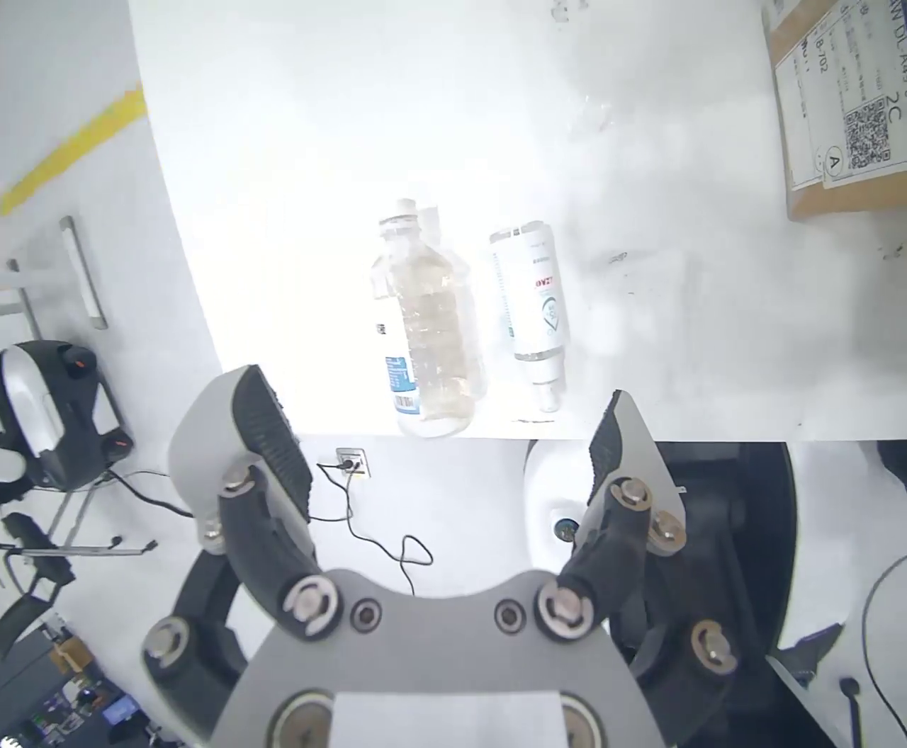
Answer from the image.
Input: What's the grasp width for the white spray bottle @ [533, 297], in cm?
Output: Best guess: 4.2 cm.
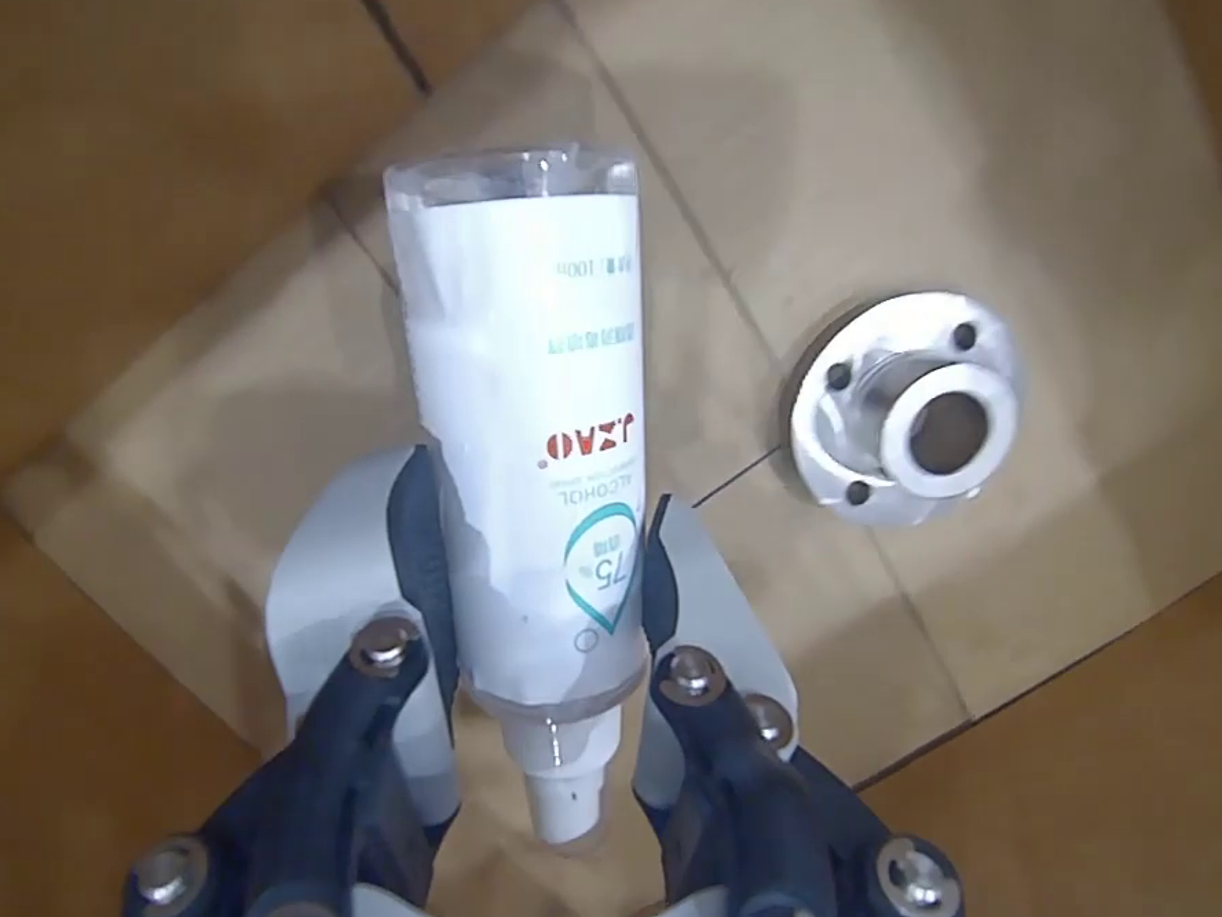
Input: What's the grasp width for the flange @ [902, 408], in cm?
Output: Best guess: 4.9 cm.
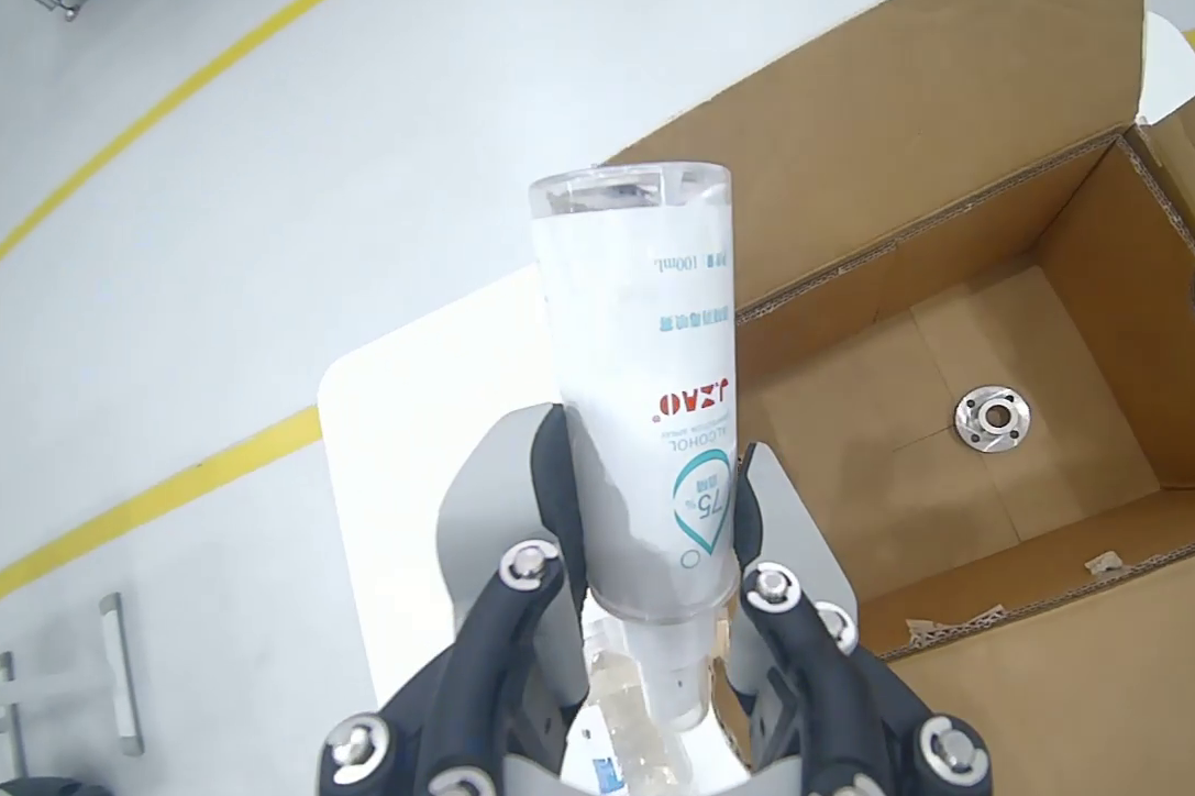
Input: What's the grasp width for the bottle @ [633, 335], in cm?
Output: Best guess: 3.5 cm.
